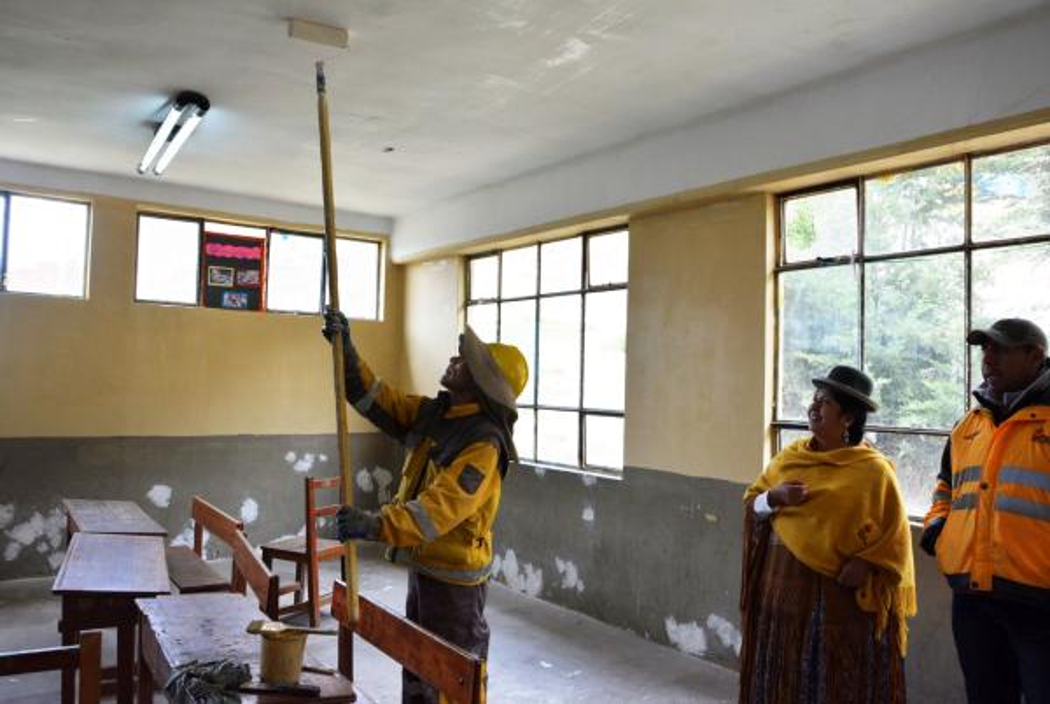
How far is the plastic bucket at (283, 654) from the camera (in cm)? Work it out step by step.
Edges: (283, 630), (283, 685)
Actual span ≈ 13.0 cm
Span in pixels = 685 - 630 = 55 px
Focal length ≈ 820 px
Distance from the camera = focal length * actual span / span in pixels = 820 * 13.0 / 55 = 193.8 cm
